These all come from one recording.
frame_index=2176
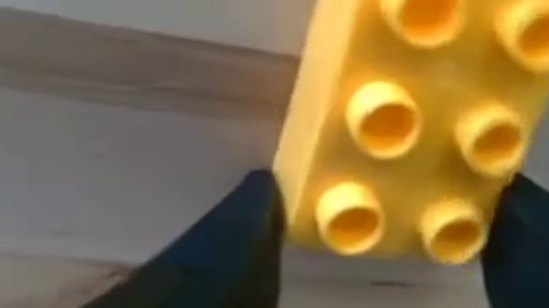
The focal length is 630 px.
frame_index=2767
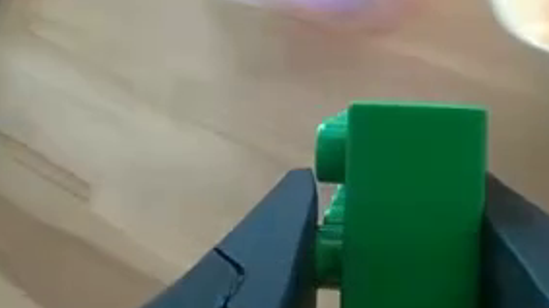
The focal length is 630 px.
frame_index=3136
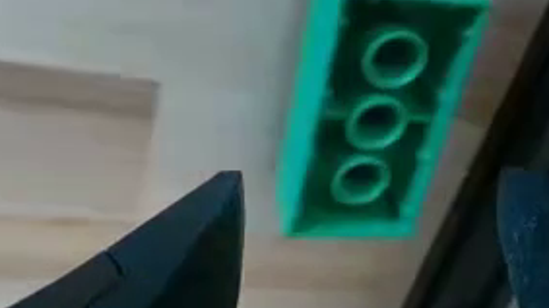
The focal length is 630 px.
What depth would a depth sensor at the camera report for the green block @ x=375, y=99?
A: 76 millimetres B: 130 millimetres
B

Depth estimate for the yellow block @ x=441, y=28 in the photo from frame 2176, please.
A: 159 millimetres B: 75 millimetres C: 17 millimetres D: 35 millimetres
B

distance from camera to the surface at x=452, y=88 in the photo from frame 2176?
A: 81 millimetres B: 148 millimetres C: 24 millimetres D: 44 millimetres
A

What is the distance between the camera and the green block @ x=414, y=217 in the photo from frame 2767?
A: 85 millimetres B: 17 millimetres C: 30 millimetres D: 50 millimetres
A

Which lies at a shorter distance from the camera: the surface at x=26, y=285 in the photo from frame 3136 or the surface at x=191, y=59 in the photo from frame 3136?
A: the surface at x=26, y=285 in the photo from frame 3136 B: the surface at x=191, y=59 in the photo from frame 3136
B

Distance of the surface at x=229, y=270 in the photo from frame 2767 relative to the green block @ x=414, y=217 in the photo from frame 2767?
28 millimetres

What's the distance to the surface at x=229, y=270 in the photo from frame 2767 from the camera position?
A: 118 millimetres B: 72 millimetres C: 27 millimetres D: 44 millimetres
B

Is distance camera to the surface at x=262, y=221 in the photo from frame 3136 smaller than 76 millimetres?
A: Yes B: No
B

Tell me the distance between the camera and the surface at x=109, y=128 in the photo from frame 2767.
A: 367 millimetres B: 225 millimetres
A

